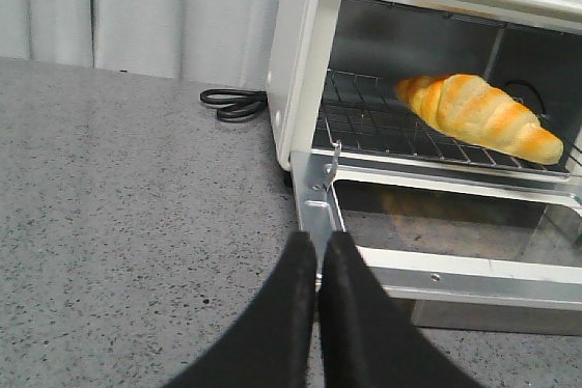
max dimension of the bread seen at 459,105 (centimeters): 15.3
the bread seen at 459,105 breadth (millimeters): 53
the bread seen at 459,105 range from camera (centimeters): 43.5
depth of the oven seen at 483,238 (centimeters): 44.4
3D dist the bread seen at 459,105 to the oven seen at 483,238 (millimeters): 117
